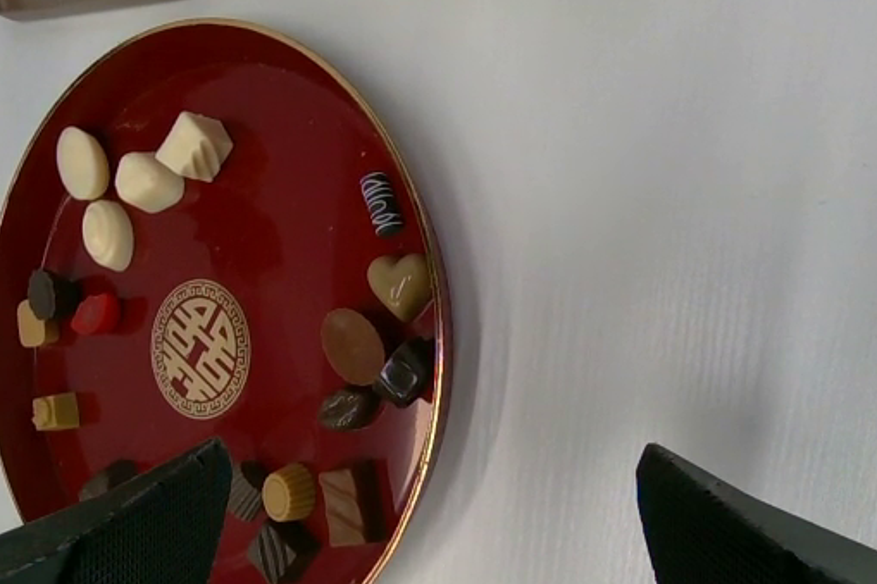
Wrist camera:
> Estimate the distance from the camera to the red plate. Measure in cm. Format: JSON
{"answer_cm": 31.1}
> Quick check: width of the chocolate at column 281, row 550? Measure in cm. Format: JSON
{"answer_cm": 2.6}
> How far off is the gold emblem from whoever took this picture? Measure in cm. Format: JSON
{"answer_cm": 33.6}
